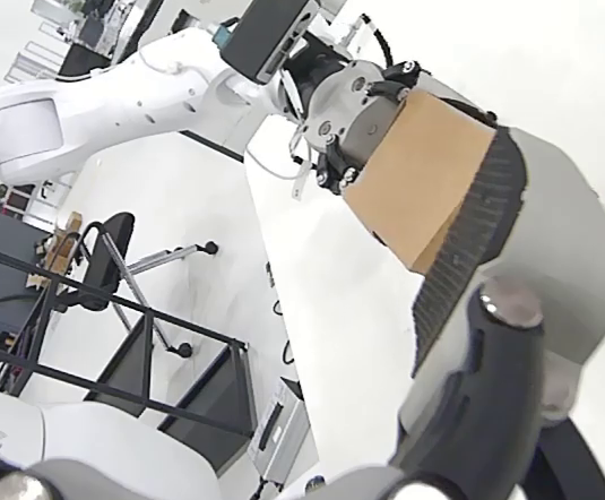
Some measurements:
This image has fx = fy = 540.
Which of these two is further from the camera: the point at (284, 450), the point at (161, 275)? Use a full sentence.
Out of the point at (284, 450) and the point at (161, 275), the one further from the camera is the point at (161, 275).

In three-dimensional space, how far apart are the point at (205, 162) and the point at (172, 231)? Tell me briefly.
Straight-line distance, the point at (205, 162) to the point at (172, 231): 1.5ft.

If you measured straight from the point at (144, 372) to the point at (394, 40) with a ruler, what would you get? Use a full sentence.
The Euclidean distance from the point at (144, 372) to the point at (394, 40) measures 4.0ft.

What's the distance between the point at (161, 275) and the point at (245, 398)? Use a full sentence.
The actual distance between the point at (161, 275) and the point at (245, 398) is close to 4.5ft.

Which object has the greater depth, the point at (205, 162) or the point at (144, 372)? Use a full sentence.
Depth comparison of the point at (205, 162) and the point at (144, 372): the farther is the point at (205, 162).

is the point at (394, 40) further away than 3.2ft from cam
no

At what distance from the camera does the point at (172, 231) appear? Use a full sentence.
Seen from the camera, the point at (172, 231) lies at a depth of 10.3ft.

